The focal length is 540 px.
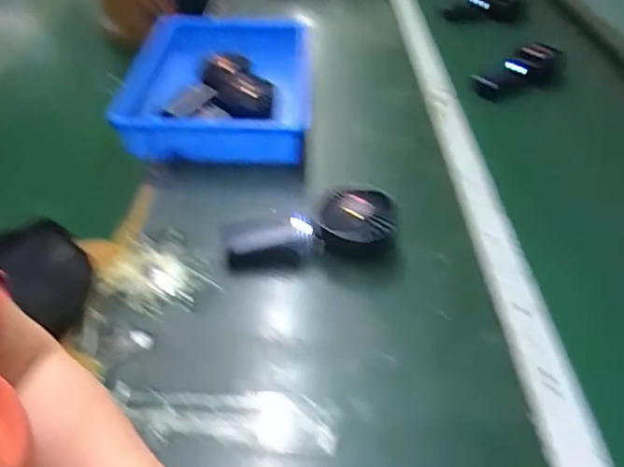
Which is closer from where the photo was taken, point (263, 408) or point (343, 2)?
point (263, 408)

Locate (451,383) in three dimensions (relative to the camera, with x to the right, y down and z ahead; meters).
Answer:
(0.117, 0.126, 0.454)

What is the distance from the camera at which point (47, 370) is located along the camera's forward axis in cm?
37.8

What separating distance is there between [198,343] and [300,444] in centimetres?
13.2

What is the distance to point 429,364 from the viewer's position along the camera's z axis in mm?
474

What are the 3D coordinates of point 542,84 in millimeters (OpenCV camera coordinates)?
(395, -255, 926)

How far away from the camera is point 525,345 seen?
0.498 metres

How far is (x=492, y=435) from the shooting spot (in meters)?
0.421

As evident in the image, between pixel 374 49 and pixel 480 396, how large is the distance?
82.6cm

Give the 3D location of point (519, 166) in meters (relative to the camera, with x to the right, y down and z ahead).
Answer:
(0.426, -0.137, 1.107)

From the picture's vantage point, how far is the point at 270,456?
41.6 centimetres

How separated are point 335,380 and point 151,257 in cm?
24.1

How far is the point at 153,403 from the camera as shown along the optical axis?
441 mm

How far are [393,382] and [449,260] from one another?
174 mm

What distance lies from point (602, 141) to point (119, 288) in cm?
86.3

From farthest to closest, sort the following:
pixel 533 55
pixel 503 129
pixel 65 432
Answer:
1. pixel 503 129
2. pixel 533 55
3. pixel 65 432

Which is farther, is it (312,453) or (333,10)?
(333,10)

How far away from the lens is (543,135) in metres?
1.020

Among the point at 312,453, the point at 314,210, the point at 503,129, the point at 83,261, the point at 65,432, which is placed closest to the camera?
the point at 65,432

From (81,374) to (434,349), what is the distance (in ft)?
0.968

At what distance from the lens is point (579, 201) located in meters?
1.087

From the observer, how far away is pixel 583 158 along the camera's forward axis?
101.3 centimetres

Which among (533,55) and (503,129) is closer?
(533,55)
